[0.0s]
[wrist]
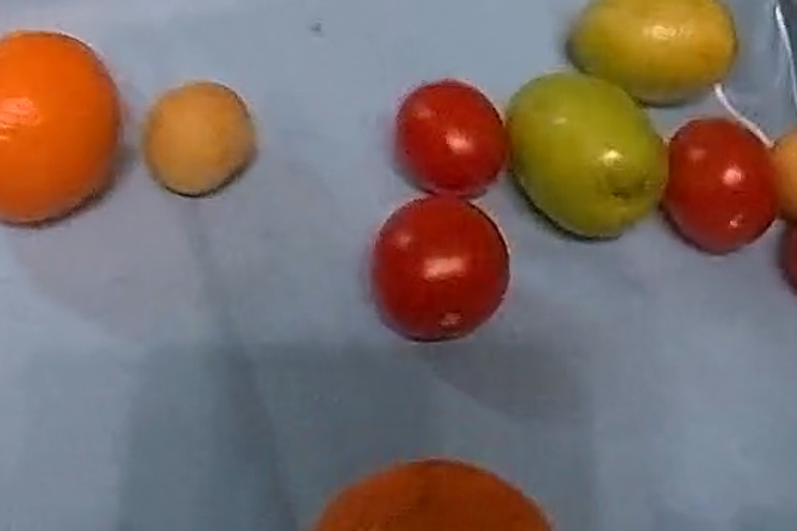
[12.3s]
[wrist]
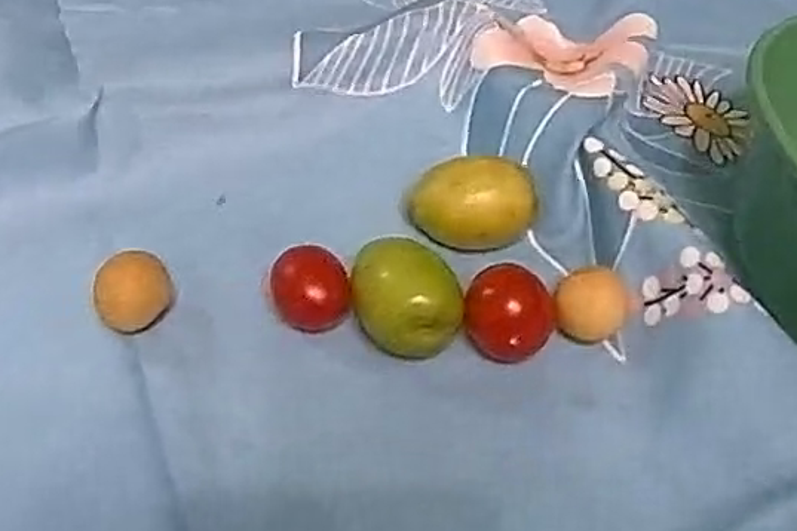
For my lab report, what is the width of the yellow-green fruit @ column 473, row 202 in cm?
It measures about 4.8 centimetres.
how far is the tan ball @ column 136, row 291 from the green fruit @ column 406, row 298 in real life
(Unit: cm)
Looks like 8.6 centimetres.
